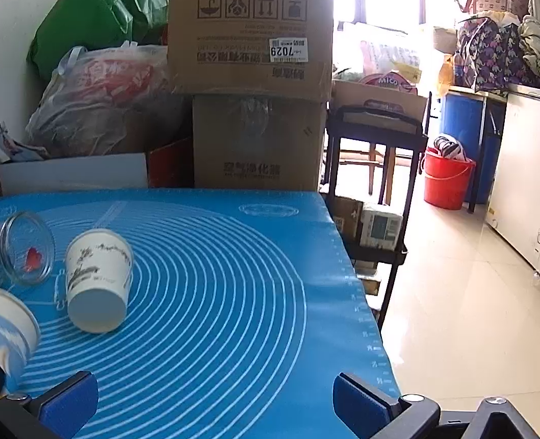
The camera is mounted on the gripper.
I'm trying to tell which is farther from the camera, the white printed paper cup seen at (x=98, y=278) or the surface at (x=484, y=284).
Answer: surface at (x=484, y=284)
